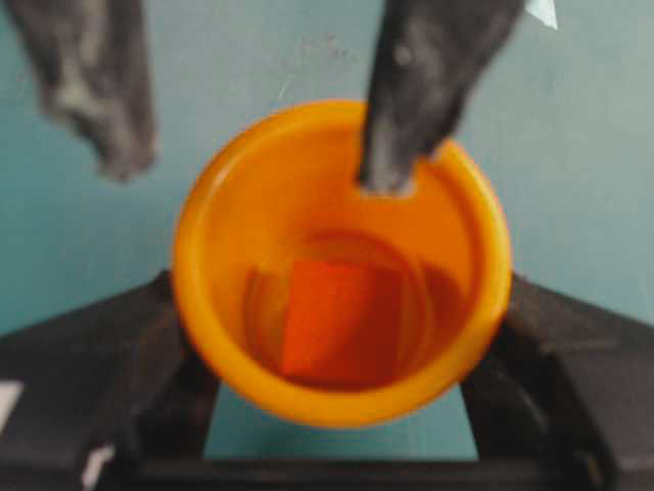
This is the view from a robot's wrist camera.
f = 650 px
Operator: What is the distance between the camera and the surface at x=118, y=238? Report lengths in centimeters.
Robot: 22.3 cm
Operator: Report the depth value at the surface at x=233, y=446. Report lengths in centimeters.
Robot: 19.8 cm
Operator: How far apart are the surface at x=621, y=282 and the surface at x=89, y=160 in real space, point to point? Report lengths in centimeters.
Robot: 19.0 cm
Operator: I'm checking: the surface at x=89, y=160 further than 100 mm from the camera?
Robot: yes
